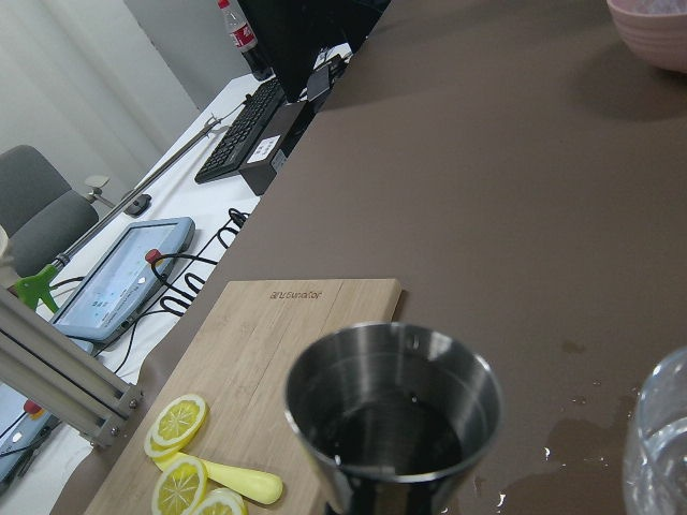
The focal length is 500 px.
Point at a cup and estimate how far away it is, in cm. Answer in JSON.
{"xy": [394, 407], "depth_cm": 25.1}
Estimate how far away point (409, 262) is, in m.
0.537
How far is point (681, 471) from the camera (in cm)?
17.9
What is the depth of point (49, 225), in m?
2.000
